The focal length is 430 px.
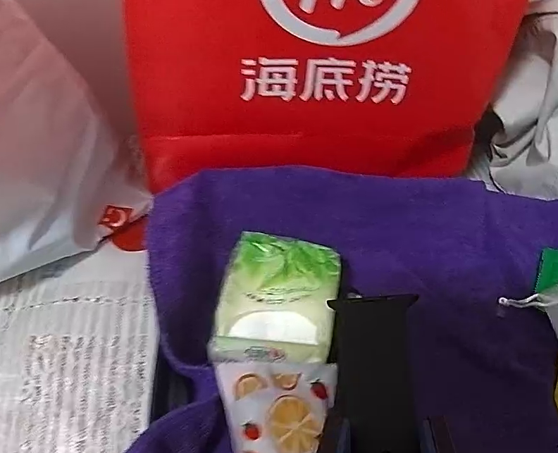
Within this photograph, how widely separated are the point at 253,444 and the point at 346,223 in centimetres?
14.7

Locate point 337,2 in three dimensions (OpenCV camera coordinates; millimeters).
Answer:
(23, -120, 208)

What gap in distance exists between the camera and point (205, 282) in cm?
21.4

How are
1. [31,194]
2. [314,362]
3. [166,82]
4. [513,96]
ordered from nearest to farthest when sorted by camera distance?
[314,362] < [31,194] < [166,82] < [513,96]

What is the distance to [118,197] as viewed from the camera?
284mm

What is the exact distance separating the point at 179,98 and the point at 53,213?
9.6 cm

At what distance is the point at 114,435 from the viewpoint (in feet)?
0.60

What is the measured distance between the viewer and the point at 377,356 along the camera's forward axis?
0.427 feet

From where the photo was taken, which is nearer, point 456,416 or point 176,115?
point 456,416

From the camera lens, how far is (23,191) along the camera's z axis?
207mm

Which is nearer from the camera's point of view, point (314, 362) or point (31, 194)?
point (314, 362)

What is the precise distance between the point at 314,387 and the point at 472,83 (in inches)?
8.07

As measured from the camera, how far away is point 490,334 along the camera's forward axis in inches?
8.59

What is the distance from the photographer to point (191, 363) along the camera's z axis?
17.6 cm

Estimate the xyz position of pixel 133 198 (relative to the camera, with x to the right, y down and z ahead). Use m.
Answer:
(-0.101, -0.023, 0.289)

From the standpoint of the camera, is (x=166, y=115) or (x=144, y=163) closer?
(x=166, y=115)

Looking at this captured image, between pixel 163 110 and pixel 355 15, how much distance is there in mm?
120

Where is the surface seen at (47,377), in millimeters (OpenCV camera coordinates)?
(-130, 71, 201)

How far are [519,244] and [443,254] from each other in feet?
0.17

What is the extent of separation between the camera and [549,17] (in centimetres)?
24.1

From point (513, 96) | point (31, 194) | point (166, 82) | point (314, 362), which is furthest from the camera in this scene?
point (513, 96)

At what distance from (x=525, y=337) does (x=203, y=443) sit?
0.19 meters

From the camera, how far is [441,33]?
221mm
